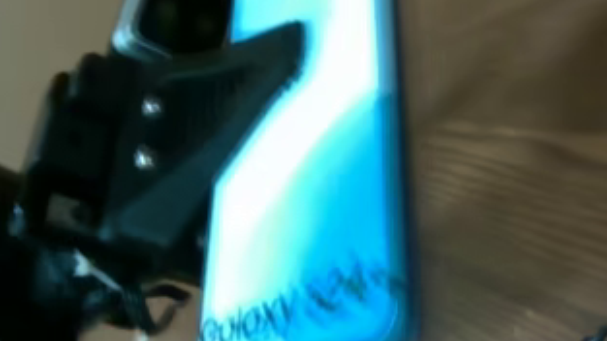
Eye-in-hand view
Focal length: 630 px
Between point (x=30, y=12) and point (x=109, y=119), what's closest to the camera?
point (x=109, y=119)
Please report the distance between the lens and point (x=26, y=6). [millimeters] Number only.
827
Estimate depth: point (x=606, y=68). [millimeters] Number only.
277
What is the direct line distance between point (x=30, y=12) and point (x=606, y=68)? [millimeters] Number only.
768
